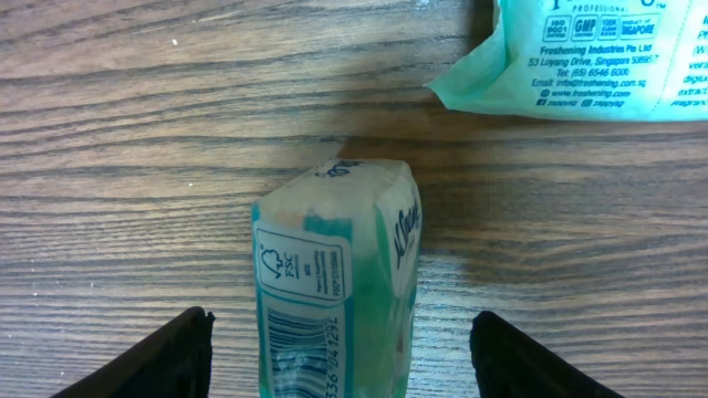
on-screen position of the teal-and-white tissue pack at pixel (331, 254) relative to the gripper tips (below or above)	above
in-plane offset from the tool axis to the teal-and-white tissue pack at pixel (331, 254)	left: 0.00m, up: 0.04m
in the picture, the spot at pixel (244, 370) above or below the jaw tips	below
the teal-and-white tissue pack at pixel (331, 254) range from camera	0.06m
